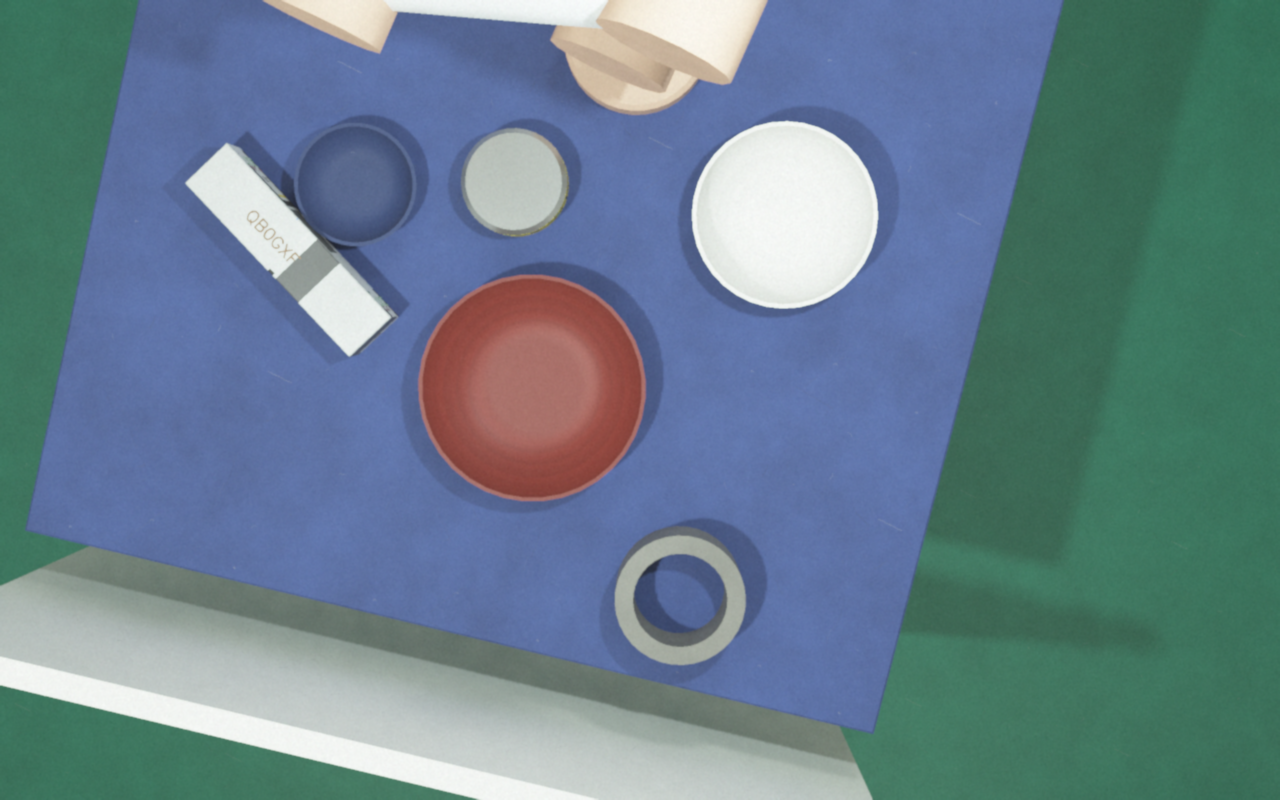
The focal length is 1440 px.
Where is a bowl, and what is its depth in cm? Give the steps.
Pixel: (532, 388)
Edges: (419, 388), (644, 388)
Size in the image = 644 - 419 = 225 px
True size ≈ 18.2 cm
Distance = focal length × true size / size in the image = 1440 × 18.2 / 225 = 116.5 cm
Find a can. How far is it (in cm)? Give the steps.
Pixel: (515, 182)
Edges: (476, 144), (553, 221)
Size in the image = √((553 - 476)² + (221 - 144)²) = 109 px
True size ≈ 8.6 cm
Distance = focal length × true size / size in the image = 1440 × 8.6 / 109 = 113.6 cm
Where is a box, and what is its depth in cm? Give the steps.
Pixel: (292, 249)
Edges: (208, 161), (375, 338)
Size in the image = √((375 - 208)² + (338 - 161)²) = 243 px
True size ≈ 19.2 cm
Distance = focal length × true size / size in the image = 1440 × 19.2 / 243 = 113.8 cm
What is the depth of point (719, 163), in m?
1.145
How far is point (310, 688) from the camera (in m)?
1.139
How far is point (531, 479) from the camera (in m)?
1.176
